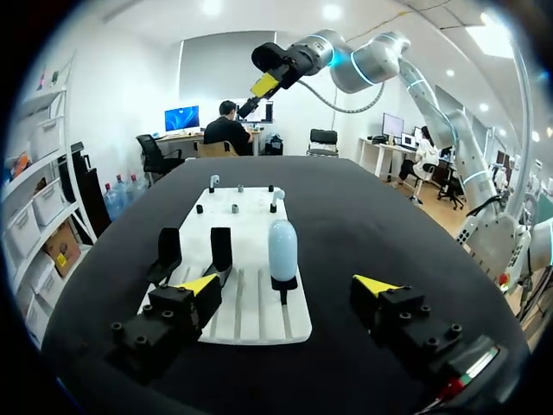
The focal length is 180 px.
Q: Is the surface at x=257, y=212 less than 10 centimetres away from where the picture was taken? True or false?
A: False
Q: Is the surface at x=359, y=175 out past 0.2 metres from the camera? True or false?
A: True
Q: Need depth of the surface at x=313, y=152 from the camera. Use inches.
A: Its depth is about 74.3 inches.
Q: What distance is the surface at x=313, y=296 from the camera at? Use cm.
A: Maybe 16.3 centimetres.
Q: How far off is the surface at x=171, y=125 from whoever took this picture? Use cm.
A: Maybe 209.1 centimetres.
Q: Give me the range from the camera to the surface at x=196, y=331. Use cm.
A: Roughly 7.0 centimetres.
